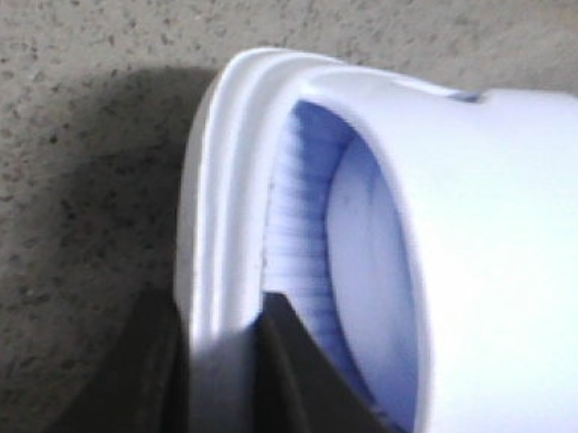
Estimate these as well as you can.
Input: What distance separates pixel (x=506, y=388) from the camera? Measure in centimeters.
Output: 15.3 cm
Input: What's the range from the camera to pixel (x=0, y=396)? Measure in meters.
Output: 0.142 m
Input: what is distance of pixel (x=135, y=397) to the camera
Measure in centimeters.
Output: 8.3 cm
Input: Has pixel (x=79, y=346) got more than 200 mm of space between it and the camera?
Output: nope
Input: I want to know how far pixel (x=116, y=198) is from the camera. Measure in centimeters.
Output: 17.1 cm
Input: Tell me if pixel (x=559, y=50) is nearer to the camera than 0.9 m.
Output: yep
